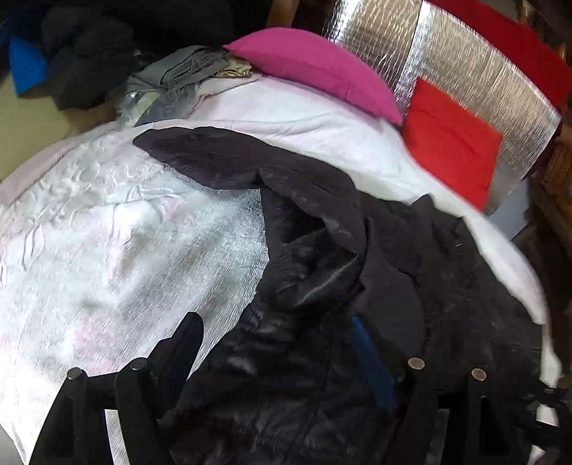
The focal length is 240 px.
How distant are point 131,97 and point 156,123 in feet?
0.263

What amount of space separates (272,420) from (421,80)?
3.287 ft

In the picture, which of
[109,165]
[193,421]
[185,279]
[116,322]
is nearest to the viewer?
[193,421]

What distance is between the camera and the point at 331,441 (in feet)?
0.362

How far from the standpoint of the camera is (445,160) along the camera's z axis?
0.606 m

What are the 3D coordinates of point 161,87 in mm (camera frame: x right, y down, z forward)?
(-228, -280, 345)

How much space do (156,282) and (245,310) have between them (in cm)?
7.9

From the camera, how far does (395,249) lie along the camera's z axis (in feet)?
0.862

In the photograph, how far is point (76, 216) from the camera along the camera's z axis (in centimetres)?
18.7

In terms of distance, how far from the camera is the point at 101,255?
0.560 feet

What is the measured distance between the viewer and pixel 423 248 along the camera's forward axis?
278 mm

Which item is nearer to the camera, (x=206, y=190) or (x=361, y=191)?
(x=206, y=190)

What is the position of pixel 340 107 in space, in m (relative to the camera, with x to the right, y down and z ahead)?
(0.119, -0.272, 0.459)

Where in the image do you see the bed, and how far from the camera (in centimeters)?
(82,238), 17.4 centimeters

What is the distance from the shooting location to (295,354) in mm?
146

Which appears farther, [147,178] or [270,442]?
[147,178]

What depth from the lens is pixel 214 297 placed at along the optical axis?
17.7 centimetres

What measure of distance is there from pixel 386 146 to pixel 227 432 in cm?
53.5
